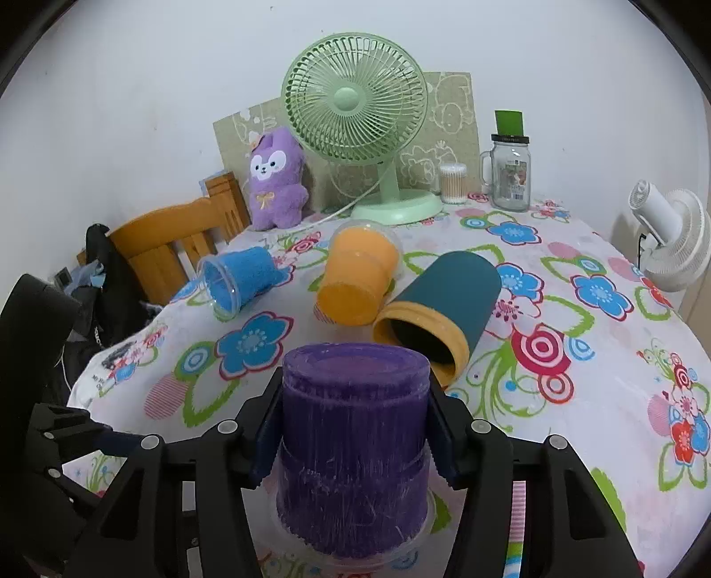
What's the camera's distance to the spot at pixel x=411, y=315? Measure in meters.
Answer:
0.157 m
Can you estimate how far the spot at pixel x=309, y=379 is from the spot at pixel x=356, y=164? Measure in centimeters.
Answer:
39.7 cm
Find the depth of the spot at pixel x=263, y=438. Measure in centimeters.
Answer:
7.4 cm
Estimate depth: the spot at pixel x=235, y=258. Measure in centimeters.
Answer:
28.6 cm
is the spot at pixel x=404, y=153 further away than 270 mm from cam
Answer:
Yes
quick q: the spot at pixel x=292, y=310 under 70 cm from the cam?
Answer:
Yes
